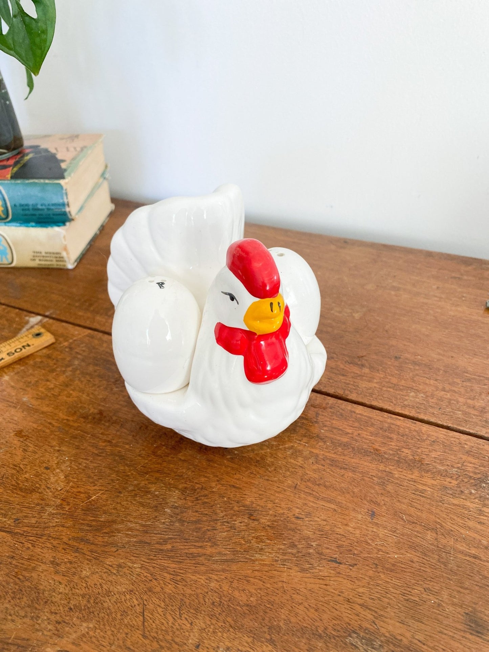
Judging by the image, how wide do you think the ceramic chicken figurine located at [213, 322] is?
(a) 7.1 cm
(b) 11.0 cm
b

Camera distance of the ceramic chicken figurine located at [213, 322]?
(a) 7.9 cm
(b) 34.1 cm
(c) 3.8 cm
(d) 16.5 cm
b

